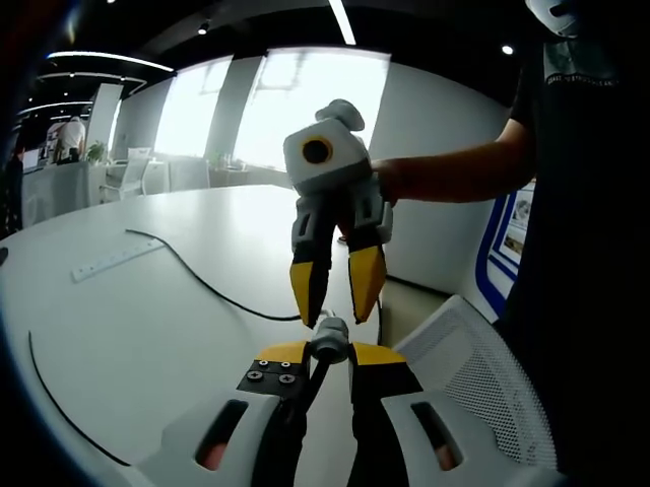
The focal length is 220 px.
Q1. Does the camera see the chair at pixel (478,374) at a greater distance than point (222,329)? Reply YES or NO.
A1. NO

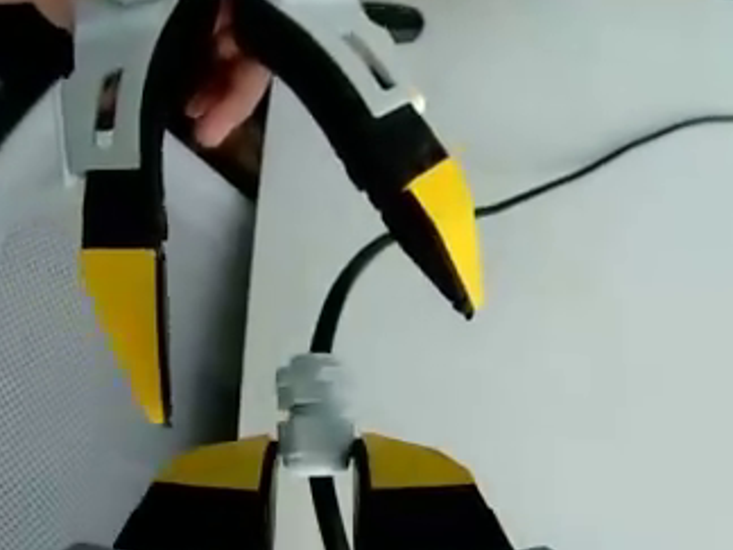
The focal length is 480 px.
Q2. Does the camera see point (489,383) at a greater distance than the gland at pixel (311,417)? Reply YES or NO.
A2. YES

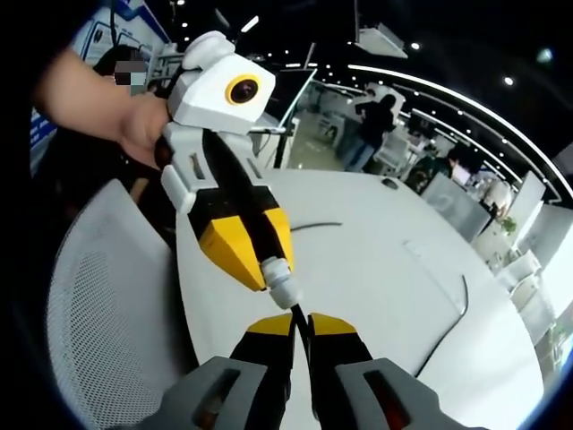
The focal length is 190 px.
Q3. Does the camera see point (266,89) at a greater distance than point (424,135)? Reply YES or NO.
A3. NO

